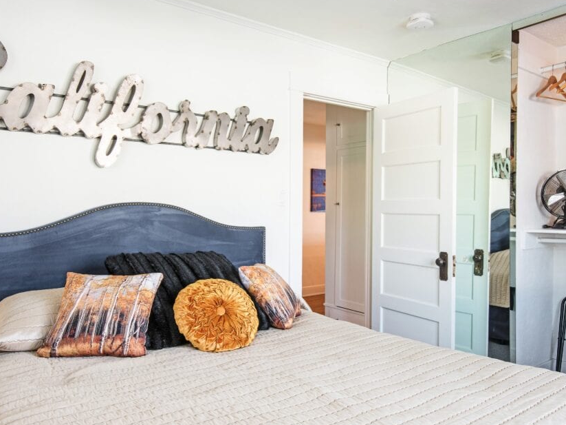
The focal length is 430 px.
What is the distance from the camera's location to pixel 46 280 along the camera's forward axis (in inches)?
86.9

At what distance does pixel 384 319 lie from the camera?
11.1 ft

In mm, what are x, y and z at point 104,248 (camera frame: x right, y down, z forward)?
(-957, 193, 2368)

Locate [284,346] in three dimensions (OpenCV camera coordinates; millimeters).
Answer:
(7, 576, 1868)

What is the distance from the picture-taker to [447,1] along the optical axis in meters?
2.53

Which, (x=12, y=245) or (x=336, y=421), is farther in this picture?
(x=12, y=245)

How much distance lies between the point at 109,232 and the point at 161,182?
0.41 m

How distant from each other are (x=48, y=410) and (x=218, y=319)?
29.1 inches

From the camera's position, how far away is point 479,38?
9.84ft

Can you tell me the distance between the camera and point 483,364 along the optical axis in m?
1.64

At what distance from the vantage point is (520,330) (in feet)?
9.05

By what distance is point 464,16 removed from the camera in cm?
272

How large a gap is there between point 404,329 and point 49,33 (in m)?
2.91

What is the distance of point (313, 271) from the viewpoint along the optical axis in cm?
618

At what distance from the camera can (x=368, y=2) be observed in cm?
258

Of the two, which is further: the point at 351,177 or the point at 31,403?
the point at 351,177

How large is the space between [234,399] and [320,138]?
521 cm

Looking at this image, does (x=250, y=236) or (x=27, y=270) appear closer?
(x=27, y=270)

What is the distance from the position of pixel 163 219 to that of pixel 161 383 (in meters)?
1.26

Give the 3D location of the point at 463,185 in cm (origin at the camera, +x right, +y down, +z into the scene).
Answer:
(128, -19, 303)

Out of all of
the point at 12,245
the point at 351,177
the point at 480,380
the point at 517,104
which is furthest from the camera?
the point at 351,177

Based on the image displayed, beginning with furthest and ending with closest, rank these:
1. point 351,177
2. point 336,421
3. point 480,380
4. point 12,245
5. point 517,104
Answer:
1. point 351,177
2. point 517,104
3. point 12,245
4. point 480,380
5. point 336,421

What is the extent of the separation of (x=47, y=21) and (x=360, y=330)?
2198mm
